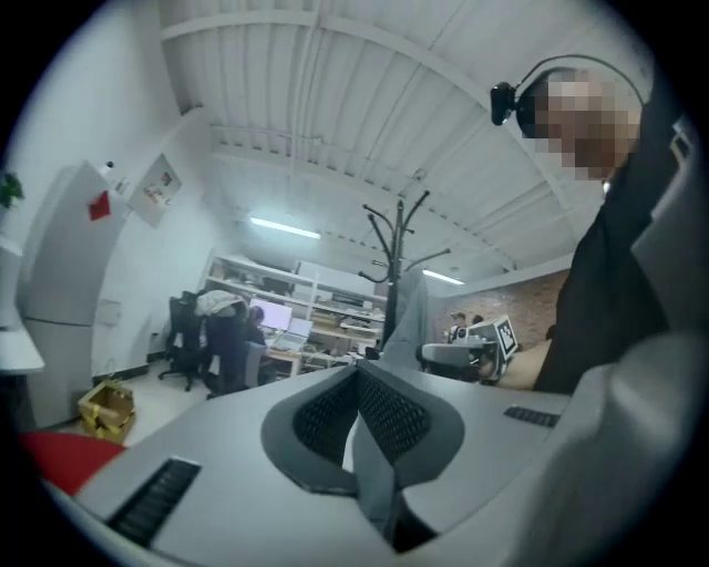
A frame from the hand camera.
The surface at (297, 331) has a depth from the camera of 206cm.
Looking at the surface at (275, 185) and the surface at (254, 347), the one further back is the surface at (275, 185).
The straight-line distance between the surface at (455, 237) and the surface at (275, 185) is 277cm.
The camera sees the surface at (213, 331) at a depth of 106cm.
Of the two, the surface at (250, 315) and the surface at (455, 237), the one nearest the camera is the surface at (250, 315).
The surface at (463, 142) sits 112cm from the camera.
